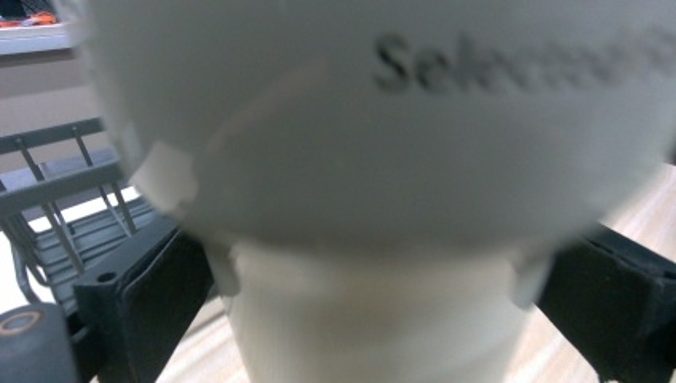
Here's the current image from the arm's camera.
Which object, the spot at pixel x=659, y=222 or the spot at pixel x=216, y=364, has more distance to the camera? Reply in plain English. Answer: My answer is the spot at pixel x=659, y=222.
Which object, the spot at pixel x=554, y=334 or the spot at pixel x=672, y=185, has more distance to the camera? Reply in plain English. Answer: My answer is the spot at pixel x=672, y=185.
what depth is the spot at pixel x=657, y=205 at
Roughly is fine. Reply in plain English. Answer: I'd estimate 0.27 m.
